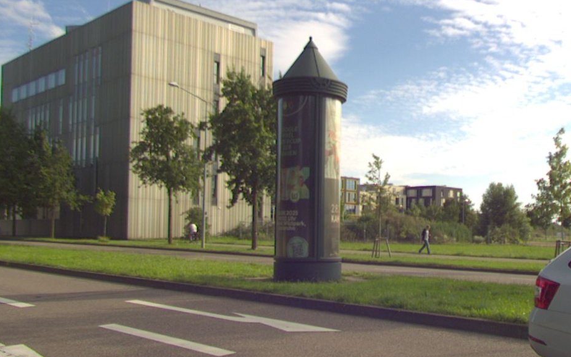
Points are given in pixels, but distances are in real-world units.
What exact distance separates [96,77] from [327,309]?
216 feet

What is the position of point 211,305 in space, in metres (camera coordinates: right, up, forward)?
(-1.27, -2.19, 11.08)

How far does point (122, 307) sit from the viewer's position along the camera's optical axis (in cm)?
1131

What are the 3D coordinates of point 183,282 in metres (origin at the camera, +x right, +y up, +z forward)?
(-2.13, -2.16, 13.56)

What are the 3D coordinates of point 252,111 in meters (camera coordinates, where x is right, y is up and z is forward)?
(-1.76, 3.70, 36.30)

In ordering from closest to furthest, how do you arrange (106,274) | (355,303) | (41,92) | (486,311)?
(486,311) < (355,303) < (106,274) < (41,92)

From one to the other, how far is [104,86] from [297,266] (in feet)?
198

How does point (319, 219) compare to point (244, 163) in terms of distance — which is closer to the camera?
point (319, 219)

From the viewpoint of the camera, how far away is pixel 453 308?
8.54 meters

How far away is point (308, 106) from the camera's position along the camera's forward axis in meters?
13.5

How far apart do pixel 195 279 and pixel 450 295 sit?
5.93m

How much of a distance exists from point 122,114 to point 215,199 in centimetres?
1302

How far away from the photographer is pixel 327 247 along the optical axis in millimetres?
13335

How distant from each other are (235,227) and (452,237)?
974 inches

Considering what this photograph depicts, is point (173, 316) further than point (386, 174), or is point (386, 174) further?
point (386, 174)

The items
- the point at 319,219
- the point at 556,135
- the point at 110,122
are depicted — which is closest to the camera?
the point at 319,219

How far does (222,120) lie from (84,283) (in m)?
21.3

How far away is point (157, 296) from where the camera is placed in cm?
1290

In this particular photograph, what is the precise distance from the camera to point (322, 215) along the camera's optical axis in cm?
1339

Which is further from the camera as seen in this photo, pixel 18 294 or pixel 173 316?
pixel 18 294

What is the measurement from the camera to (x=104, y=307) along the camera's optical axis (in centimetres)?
1119

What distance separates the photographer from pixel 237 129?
3666 cm

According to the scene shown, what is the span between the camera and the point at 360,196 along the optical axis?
30009mm
